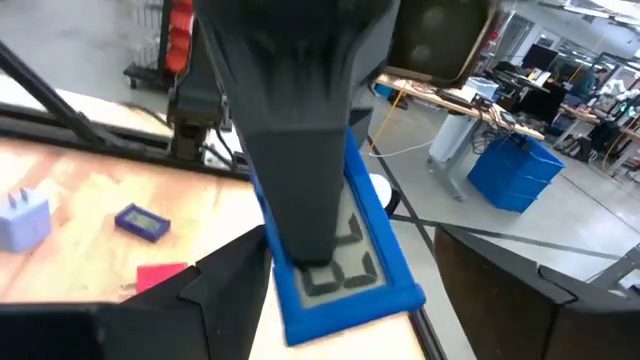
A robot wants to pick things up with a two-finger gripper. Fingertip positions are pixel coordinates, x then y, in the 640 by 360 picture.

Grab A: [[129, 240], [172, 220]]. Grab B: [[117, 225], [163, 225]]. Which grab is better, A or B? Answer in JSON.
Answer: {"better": "A", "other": "too_narrow"}

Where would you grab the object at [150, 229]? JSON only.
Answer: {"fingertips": [[109, 223], [175, 226]]}

